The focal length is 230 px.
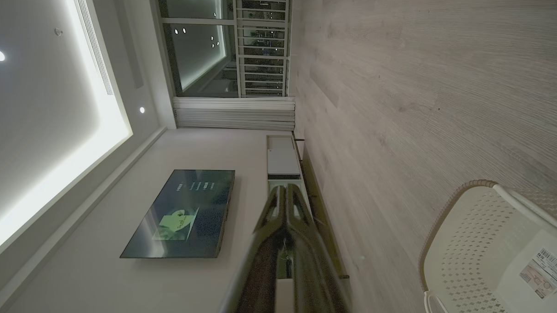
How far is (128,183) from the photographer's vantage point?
261.9 centimetres

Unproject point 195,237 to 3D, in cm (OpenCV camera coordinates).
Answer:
(-67.0, 65.8, 187.0)

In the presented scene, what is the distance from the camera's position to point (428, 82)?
701 mm

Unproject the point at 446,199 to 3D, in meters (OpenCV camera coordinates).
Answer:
(0.476, 0.124, 0.632)

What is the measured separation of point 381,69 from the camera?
1.001 meters

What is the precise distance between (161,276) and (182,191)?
0.895 meters

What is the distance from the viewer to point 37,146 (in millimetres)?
2295

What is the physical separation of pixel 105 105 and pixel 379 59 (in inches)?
144.35

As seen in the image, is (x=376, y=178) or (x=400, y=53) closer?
(x=400, y=53)

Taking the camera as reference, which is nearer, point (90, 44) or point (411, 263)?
point (411, 263)

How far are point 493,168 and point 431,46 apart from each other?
0.413 metres

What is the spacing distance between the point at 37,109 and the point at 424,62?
346.9cm

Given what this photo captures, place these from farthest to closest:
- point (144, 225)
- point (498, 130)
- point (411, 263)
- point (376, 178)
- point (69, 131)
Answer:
point (69, 131) > point (144, 225) > point (376, 178) > point (411, 263) > point (498, 130)

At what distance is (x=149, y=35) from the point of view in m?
3.628

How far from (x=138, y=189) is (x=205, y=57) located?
9.190 feet

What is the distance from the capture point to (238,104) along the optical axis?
151.32 inches

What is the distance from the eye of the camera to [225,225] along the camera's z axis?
6.754 feet

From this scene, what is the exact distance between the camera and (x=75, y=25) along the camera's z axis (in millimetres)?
2839

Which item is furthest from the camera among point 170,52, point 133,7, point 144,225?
point 170,52

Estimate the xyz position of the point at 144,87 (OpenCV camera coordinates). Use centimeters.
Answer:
(-226.4, -116.5, 387.1)

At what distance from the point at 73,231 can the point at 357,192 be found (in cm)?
242.3

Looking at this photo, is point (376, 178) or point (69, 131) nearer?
point (376, 178)

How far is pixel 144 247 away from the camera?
1791 mm
